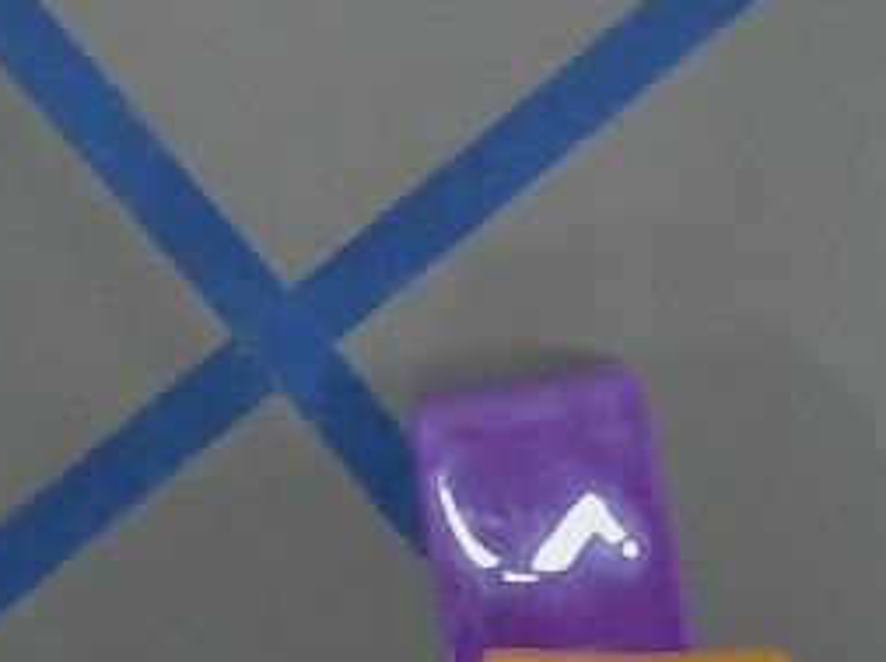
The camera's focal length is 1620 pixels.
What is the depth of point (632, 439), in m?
0.206
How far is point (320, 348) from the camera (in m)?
0.228
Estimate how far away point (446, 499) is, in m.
0.205
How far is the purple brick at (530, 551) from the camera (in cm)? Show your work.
Actual size ≈ 3.1 cm
Edge pixels: (431, 569), (669, 527)
Size in pixels = √((669 - 431)² + (569 - 527)²) = 242 px
Depth = focal length × actual size / size in pixels = 1620 × 3.1 / 242 = 20.8 cm
